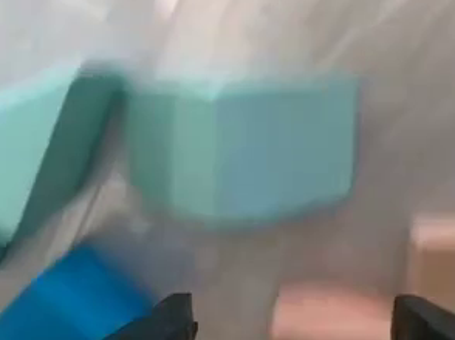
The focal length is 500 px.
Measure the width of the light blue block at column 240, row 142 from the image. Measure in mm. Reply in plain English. The physical width of the light blue block at column 240, row 142 comes out to 31 millimeters.
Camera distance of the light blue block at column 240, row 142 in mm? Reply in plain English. The scene depth at the light blue block at column 240, row 142 is 107 millimeters.
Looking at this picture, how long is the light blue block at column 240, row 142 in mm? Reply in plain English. The real-world length of the light blue block at column 240, row 142 comes to approximately 57 millimeters.
